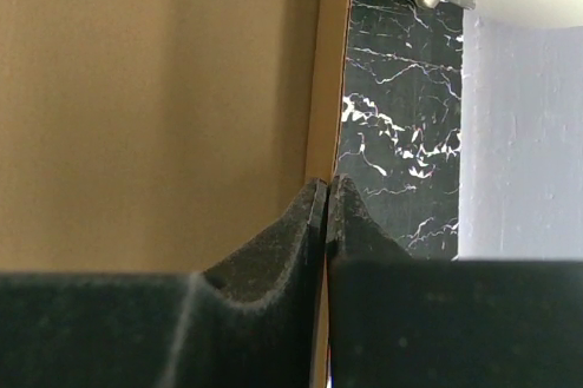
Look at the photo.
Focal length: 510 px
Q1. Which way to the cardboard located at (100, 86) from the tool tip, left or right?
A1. left

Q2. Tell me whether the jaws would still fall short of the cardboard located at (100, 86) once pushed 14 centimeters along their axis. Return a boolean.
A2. false

